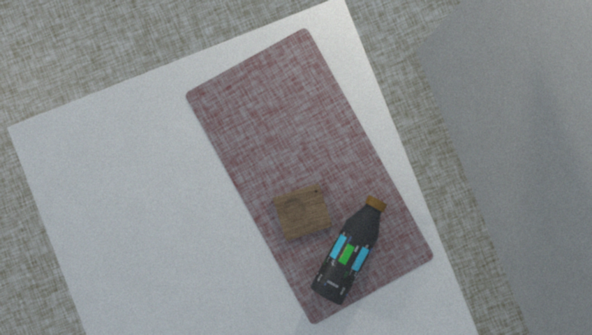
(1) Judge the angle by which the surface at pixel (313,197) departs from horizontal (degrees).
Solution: Approximately 0 degrees
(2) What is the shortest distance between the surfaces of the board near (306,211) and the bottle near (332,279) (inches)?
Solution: Approximately 0.6 inches
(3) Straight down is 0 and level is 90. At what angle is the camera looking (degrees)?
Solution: Approximately 2 degrees
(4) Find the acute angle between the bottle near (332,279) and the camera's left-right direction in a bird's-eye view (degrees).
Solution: Approximately 61 degrees
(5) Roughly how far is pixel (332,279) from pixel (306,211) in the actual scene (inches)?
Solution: Approximately 4.2 inches
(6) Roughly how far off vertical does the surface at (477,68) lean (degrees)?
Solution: Approximately 0 degrees
